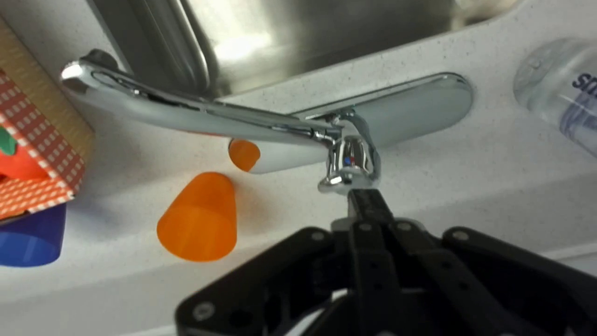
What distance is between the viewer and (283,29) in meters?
0.357

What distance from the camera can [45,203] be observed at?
291 mm

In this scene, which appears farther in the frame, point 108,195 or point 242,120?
point 108,195

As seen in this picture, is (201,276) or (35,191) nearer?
(35,191)

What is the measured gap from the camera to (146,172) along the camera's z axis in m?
0.397

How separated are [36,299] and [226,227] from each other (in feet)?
1.320

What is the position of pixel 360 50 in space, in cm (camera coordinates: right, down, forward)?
(6.4, -12.7, 36.7)

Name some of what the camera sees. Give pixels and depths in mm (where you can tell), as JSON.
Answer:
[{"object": "tap", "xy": [352, 150], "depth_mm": 235}, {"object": "spout", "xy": [186, 116], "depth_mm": 216}, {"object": "long base plate", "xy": [415, 110], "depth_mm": 340}, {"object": "sink", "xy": [326, 28]}]

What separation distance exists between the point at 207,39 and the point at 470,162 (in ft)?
1.061

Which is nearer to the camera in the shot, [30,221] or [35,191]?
[35,191]

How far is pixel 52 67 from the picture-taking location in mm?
327

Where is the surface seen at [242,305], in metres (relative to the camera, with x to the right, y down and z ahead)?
(-0.015, 0.036, 0.089)

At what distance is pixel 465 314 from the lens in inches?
3.04

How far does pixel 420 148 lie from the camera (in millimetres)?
382

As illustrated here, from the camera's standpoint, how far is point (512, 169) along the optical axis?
398 millimetres

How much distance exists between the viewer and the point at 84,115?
35.4 centimetres

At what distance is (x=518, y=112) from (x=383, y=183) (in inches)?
6.22

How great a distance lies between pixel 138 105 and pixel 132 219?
11.16 inches
